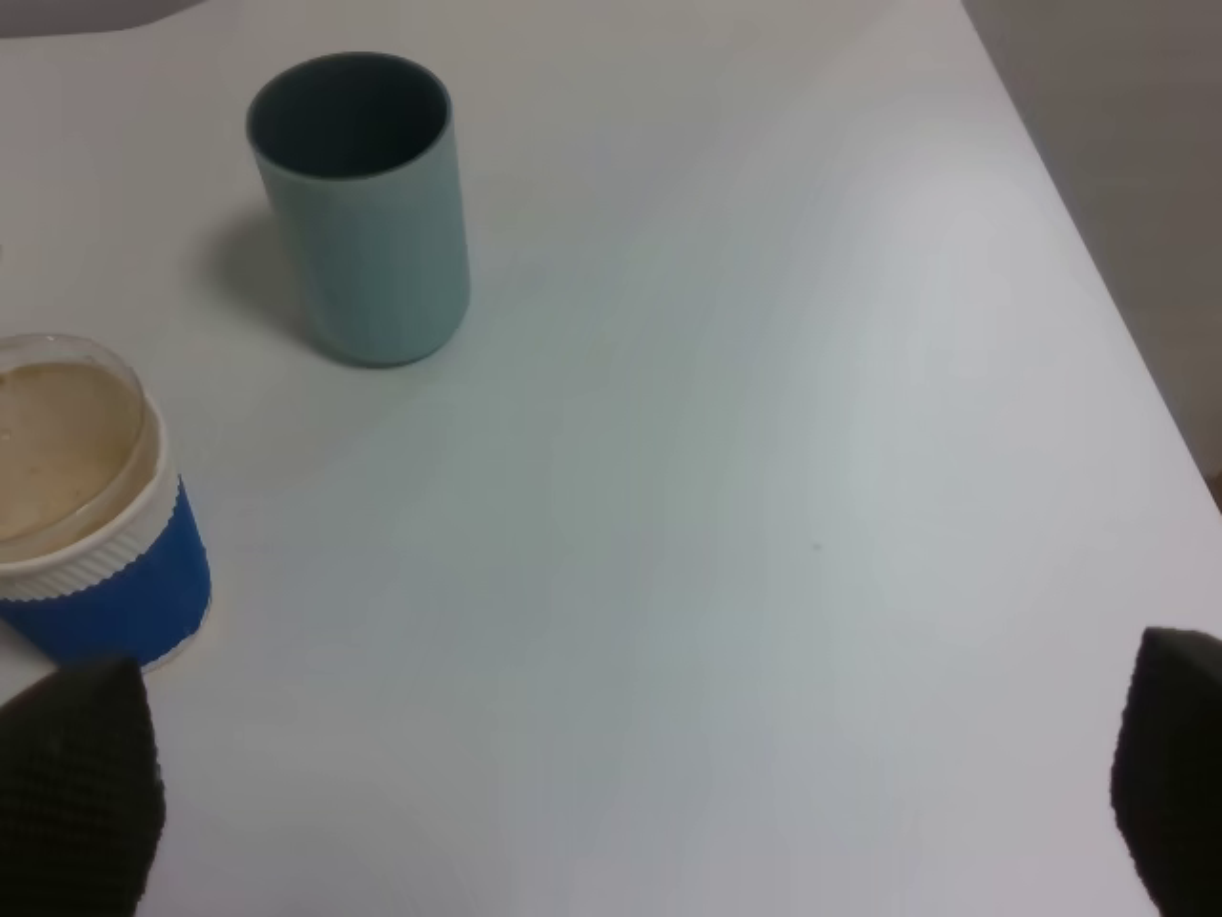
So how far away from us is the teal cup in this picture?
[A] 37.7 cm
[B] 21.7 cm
[A] 37.7 cm
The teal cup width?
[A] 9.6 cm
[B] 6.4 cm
[B] 6.4 cm
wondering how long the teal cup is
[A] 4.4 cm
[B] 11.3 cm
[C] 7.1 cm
[B] 11.3 cm
